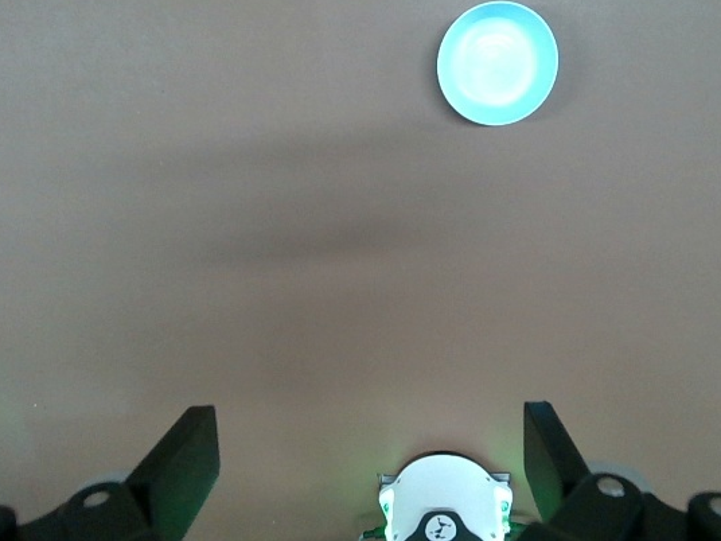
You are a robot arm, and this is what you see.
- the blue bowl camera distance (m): 0.54
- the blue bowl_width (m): 0.12
